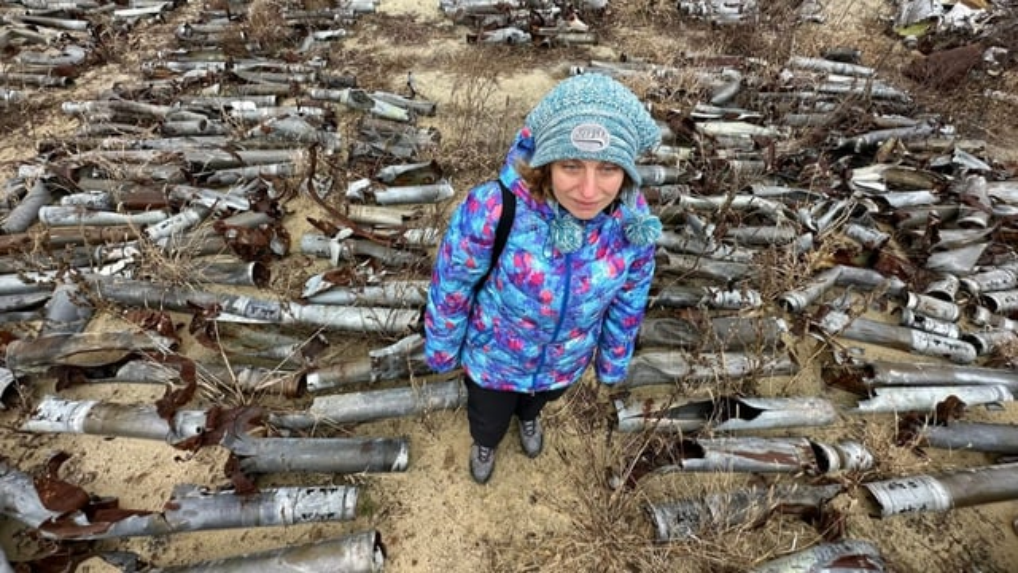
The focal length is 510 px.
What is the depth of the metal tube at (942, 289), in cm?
428.1
